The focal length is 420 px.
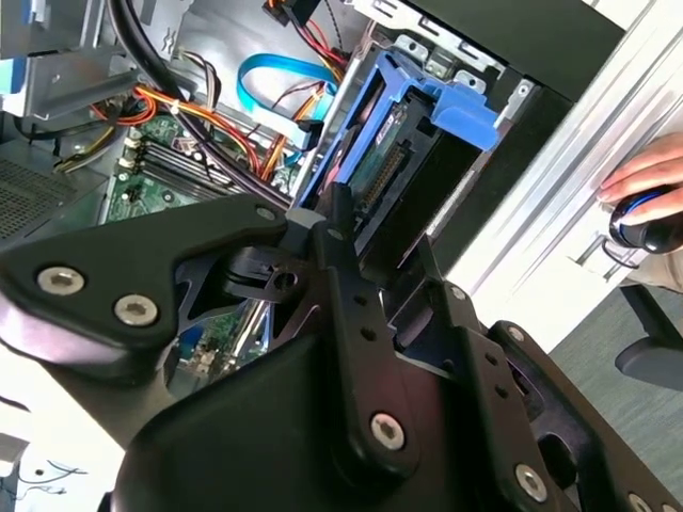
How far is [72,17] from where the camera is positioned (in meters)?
0.228

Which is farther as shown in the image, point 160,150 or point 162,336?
point 160,150

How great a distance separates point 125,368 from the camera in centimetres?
6.5

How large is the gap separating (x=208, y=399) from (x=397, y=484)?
3.1 centimetres

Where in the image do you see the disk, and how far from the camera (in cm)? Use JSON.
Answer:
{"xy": [443, 107], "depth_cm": 11.3}

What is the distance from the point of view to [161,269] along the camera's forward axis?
78 mm

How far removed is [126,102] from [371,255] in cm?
30.4

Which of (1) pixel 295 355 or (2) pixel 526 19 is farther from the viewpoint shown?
(2) pixel 526 19

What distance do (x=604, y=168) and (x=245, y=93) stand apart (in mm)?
354

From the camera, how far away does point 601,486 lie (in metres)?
0.082

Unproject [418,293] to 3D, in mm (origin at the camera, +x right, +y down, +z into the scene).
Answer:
(24, 12, 130)

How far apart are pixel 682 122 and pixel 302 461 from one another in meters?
0.469

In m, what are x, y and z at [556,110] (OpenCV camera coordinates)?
(0.106, -0.070, 0.205)

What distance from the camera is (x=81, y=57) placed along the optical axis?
251mm

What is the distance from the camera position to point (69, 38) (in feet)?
0.770

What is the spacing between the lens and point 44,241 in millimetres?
71

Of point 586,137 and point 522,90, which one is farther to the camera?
point 586,137

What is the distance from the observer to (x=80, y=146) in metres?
0.383
